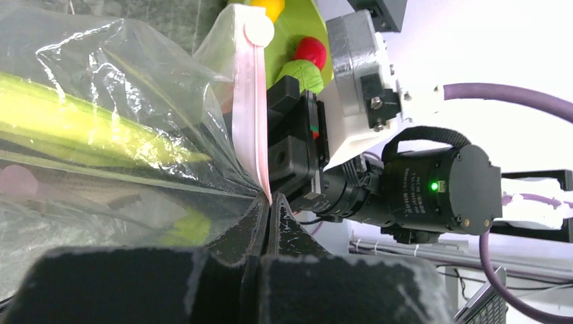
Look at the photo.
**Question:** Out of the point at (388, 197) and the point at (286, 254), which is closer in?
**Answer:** point at (286, 254)

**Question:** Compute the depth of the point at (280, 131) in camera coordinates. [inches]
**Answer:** 7.8

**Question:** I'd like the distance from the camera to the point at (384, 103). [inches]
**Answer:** 5.5

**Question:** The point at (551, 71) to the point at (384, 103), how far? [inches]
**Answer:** 25.6

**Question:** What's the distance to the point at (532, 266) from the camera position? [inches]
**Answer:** 25.3

